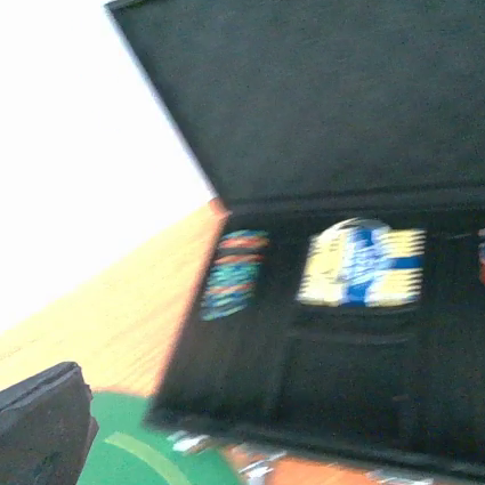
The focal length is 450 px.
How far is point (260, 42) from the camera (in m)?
0.31
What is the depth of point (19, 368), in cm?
47.1
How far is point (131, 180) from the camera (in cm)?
46.2
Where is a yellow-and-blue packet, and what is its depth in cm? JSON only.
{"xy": [364, 267], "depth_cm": 36.0}
